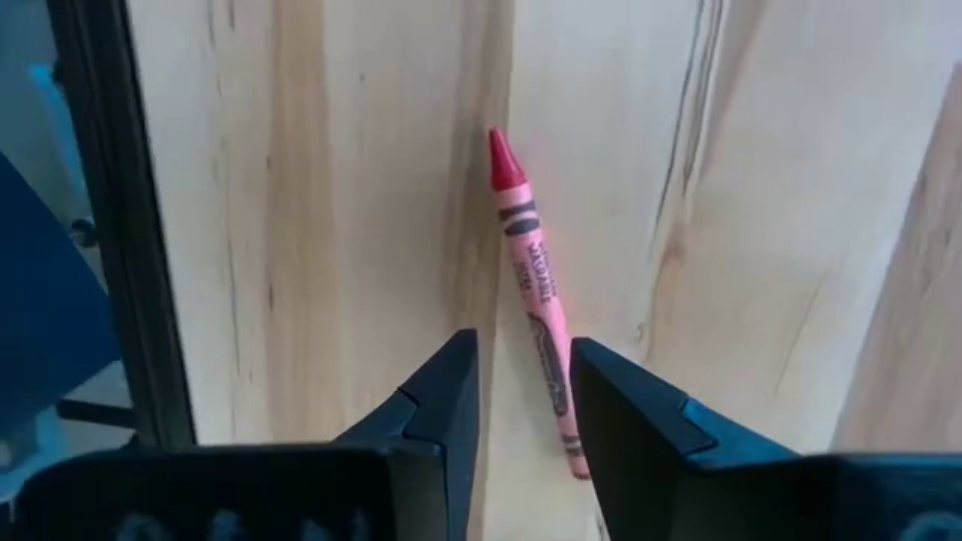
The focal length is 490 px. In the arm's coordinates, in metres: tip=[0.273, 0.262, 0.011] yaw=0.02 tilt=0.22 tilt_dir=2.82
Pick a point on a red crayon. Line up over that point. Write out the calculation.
Red crayon: at (534, 293)
Where the gripper would land: (543, 330)
Offset right in the image ≈ -0.003 m
Offset up in the image ≈ 0.010 m
Image right, in the arm's axes = (cos(yaw), sin(yaw)) = (cos(0.02), sin(0.02)) = (1.000, 0.020)
Image up, in the arm's axes = (-sin(yaw), cos(yaw)) = (-0.020, 1.000)
Move = offset right · image right + offset up · image up = -0.003 · (1.000, 0.020) + 0.010 · (-0.020, 1.000) = (-0.003, 0.010) m
New position = tip + move = (0.273, 0.262) + (-0.003, 0.010) = (0.270, 0.272) m
Distance to move = √((-0.003)² + 0.010²) = 0.010 m
Lined up already (within 0.02 m)? 0.010 < 0.02, so yes
